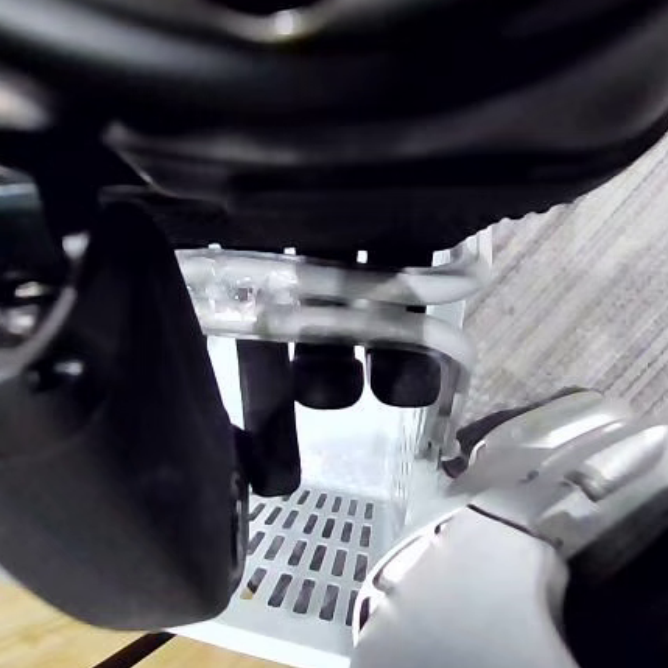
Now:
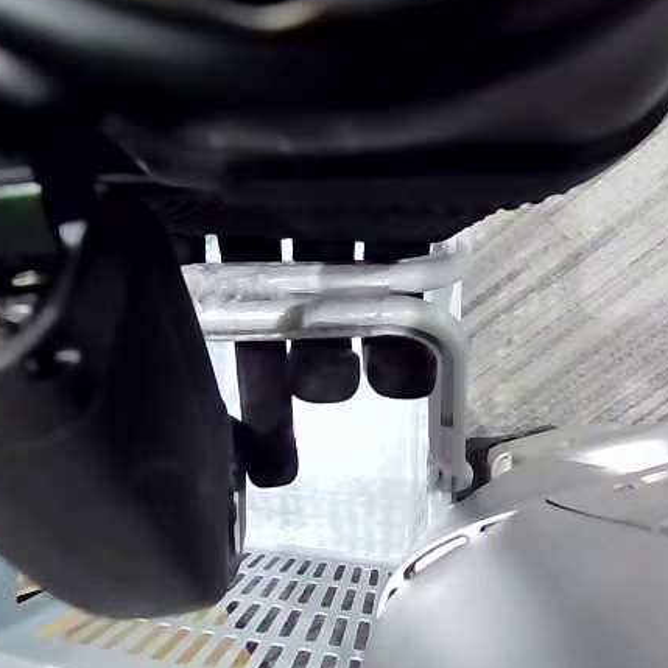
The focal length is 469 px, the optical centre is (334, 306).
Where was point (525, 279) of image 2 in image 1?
[514, 247]
